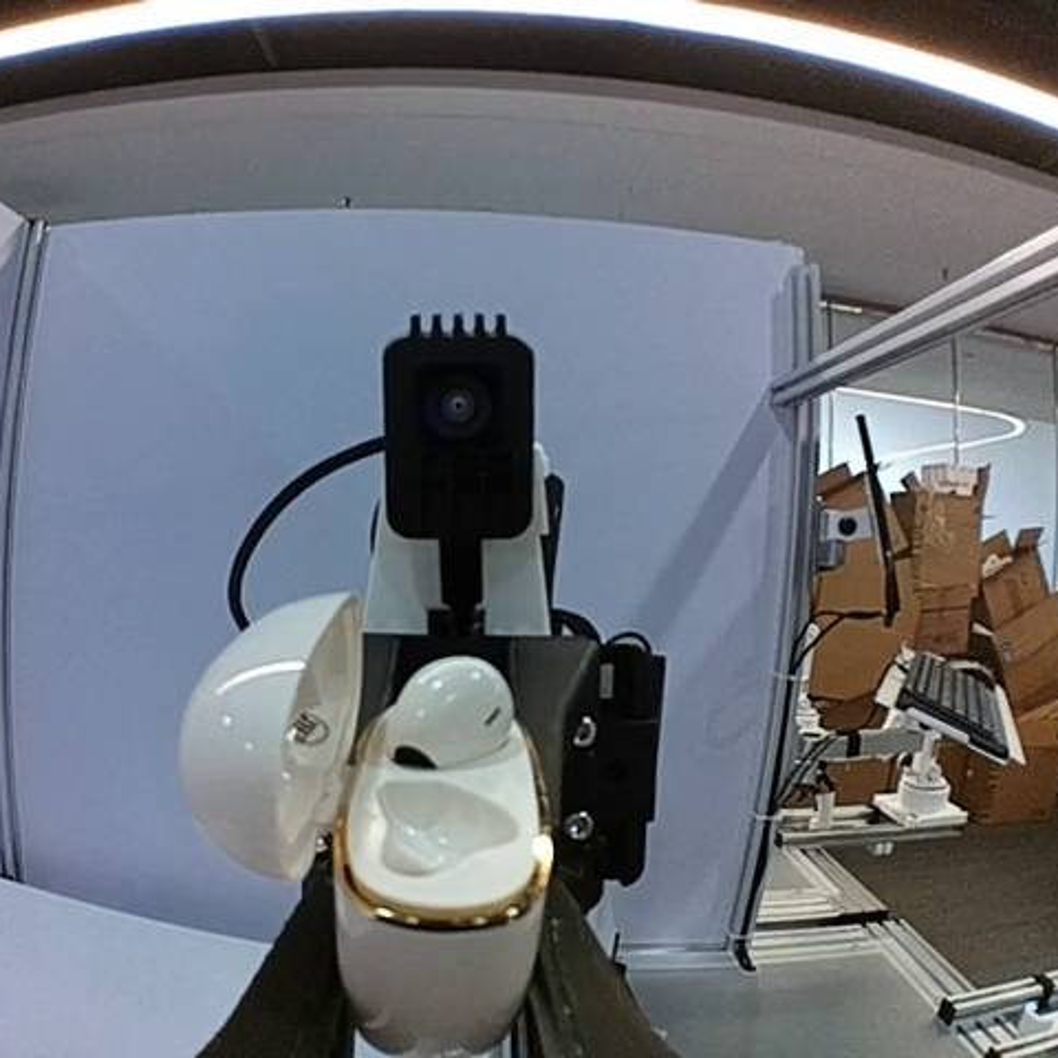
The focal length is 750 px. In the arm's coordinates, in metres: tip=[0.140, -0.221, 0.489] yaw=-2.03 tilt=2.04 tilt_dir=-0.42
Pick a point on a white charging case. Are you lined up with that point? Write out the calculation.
White charging case: at (435, 926)
Where the gripper would land if lowered straight down: (434, 906)
Error right in the image: about -0.001 m
Error up in the image: about -0.030 m
Image right, in the arm's axes = (cos(yaw), sin(yaw)) = (cos(-2.03), sin(-2.03)) = (-0.443, -0.896)
Image up, in the arm's axes = (-sin(yaw), cos(yaw)) = (0.896, -0.443)
Move = error right * image right + error up * image up = -0.001 * (-0.443, -0.896) + (-0.030) * (0.896, -0.443) = (-0.026, 0.014) m
New position = tip + move = (0.140, -0.221) + (-0.026, 0.014) = (0.114, -0.207) m
Distance to move = sqrt((-0.026)^2 + 0.014^2) = 0.030 m
Lined up (within 0.02 m)? 0.030 >= 0.02, so no
